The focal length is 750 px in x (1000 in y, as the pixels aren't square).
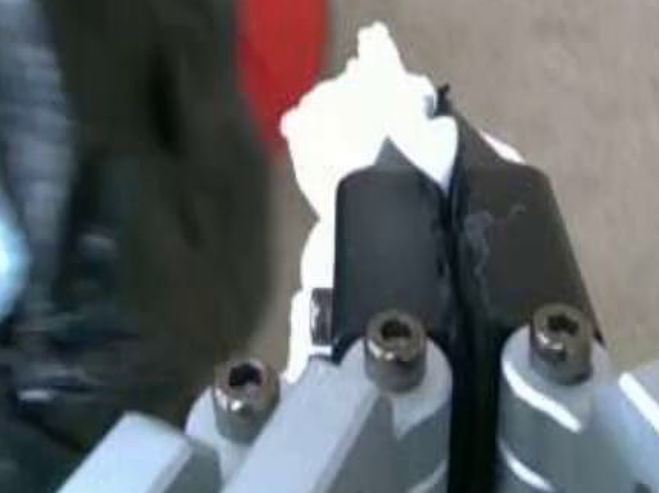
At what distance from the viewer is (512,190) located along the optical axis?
0.120m

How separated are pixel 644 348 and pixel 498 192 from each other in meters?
0.374

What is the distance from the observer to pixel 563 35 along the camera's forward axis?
1.615 feet

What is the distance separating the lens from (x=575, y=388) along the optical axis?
92mm

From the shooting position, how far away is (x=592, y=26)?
486mm

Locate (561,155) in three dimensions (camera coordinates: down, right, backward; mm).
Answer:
(-46, 153, -483)

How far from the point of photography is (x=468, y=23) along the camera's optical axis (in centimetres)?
51.6

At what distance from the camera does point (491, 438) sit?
0.103m

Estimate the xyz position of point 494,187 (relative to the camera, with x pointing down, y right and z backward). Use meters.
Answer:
(-0.007, 0.027, -0.120)

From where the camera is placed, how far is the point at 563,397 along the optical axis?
0.091 meters

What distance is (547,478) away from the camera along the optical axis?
3.69 inches

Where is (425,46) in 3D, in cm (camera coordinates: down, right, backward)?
(-10.8, 6.9, -52.5)

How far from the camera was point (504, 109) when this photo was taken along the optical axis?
499 mm
